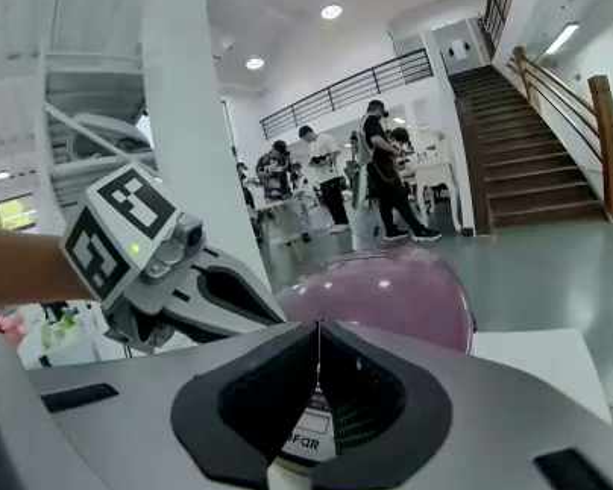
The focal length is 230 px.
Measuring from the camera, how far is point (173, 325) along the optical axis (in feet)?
0.529

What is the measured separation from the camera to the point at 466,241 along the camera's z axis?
187.0cm

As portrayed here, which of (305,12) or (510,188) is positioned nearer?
(510,188)

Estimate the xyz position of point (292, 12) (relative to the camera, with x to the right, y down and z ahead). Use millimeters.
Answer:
(-519, -6619, 4617)

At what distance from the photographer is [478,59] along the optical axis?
4.122 meters

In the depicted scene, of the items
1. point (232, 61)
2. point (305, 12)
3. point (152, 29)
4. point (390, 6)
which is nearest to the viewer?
point (152, 29)

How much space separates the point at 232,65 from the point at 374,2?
15.730ft

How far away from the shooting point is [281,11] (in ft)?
14.609

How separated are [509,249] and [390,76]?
19.670 ft

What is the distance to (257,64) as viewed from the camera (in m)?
5.815

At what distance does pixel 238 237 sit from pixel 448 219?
2605 millimetres

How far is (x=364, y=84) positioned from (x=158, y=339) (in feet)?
23.840

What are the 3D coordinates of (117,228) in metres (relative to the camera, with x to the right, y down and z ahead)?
(-0.115, -0.007, 0.118)

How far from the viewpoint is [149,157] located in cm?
83.8

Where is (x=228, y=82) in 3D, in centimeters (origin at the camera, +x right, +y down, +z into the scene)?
(-254.7, -500.9, 593.1)

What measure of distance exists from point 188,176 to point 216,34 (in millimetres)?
6917

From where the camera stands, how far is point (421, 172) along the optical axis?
2.147 meters

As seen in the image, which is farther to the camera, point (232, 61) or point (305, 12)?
point (232, 61)

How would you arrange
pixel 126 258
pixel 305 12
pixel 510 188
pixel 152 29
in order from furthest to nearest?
pixel 305 12
pixel 510 188
pixel 152 29
pixel 126 258

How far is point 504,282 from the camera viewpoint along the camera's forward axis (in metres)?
1.189

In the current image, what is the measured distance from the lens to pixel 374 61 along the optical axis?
16.702 feet

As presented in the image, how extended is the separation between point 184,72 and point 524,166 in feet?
10.725

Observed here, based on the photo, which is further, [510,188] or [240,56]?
[240,56]
